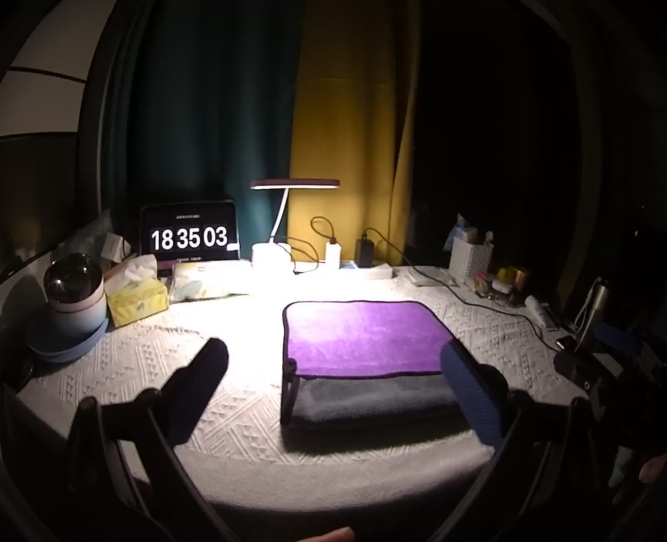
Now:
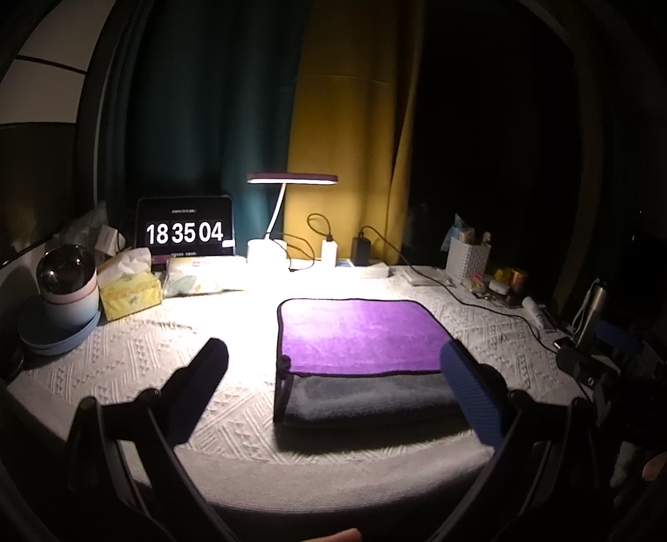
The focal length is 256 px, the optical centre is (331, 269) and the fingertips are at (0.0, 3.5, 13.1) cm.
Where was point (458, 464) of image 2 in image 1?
[459, 463]
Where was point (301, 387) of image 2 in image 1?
[306, 389]
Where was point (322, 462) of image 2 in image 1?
[327, 462]
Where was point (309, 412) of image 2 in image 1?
[315, 414]
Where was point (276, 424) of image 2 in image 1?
[283, 425]
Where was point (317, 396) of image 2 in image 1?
[322, 398]
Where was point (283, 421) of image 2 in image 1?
[289, 423]
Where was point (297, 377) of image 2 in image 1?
[303, 379]
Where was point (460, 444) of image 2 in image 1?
[461, 443]
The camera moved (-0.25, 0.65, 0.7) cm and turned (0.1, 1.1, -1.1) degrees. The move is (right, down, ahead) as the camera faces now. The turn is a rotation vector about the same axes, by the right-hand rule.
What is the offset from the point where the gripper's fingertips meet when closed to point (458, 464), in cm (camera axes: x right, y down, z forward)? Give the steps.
In image 1: (459, 463)
Lens distortion: too large to triangulate
Depth by eye: about 18.6 cm
Right of the camera: about 13.4 cm
Down from the camera: about 20.7 cm
Offset = (right, down, depth) - fingertips = (13.4, 20.7, 18.6) - (0.0, 3.5, 13.1) = (13.4, 17.2, 5.5) cm
Between the fingers? no
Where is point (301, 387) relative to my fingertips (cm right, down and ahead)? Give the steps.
In image 1: (306, 389)
Lens distortion: small
Without the rotation = (306, 389) rotated by (-0.1, -1.1, 1.1) degrees = (299, 389)
Disparity in x = 299 - 301 = -2 px, too small to triangulate
Depth by eye: about 28.1 cm
Right of the camera: about -3.7 cm
Down from the camera: about 14.1 cm
Offset = (right, down, depth) - fingertips = (-3.7, 14.1, 28.1) - (0.0, 3.5, 13.1) = (-3.7, 10.6, 15.0) cm
Between the fingers? no
